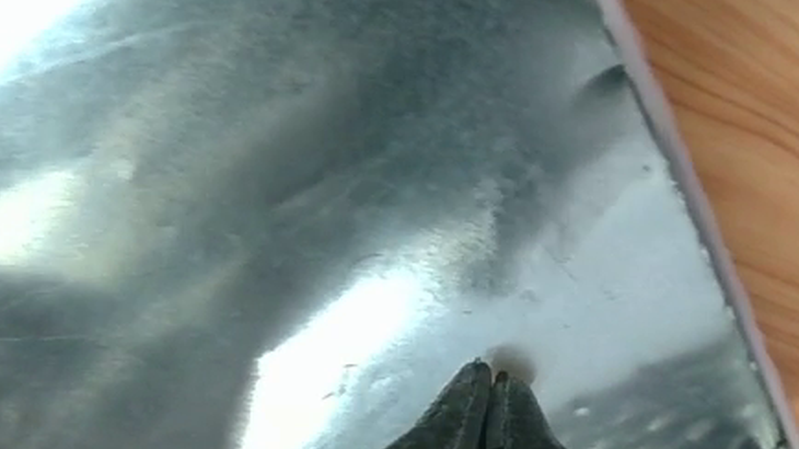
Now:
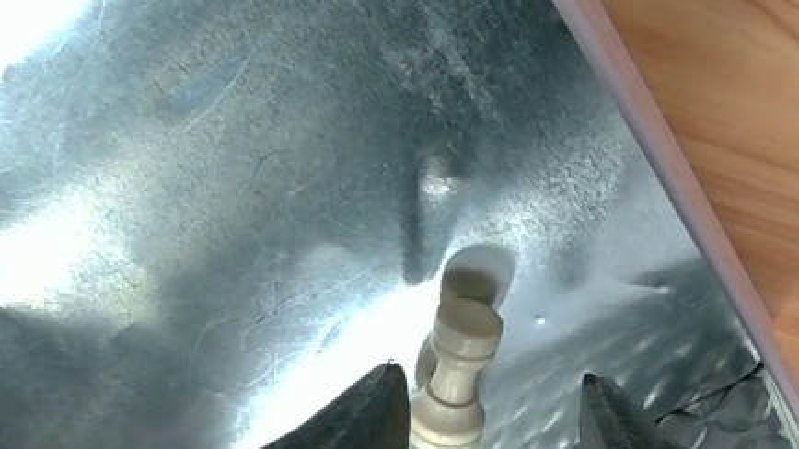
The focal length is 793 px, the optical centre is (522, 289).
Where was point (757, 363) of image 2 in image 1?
out of view
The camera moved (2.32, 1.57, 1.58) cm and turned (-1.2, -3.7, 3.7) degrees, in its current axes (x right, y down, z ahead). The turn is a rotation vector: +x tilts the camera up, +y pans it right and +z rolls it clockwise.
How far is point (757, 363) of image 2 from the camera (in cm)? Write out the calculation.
Match in image 1: out of view, so can't triangulate
Depth by eye ≈ 17.8 cm
